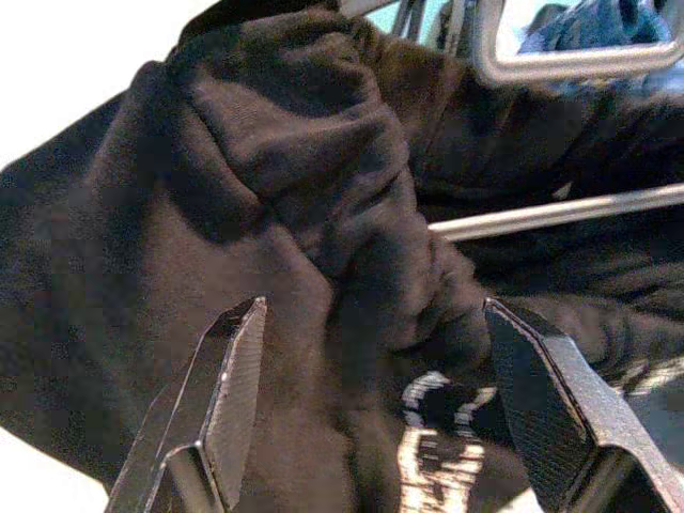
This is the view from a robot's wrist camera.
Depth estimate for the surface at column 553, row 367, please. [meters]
Roughly 0.08 m.

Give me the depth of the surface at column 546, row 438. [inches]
3 in from the camera.

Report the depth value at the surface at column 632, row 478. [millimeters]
That's 64 mm.

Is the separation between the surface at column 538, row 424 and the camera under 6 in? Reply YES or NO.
YES

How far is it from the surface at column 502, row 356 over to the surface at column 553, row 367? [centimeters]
Looks like 2 cm.

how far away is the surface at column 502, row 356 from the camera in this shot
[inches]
The surface at column 502, row 356 sits about 4 in away.

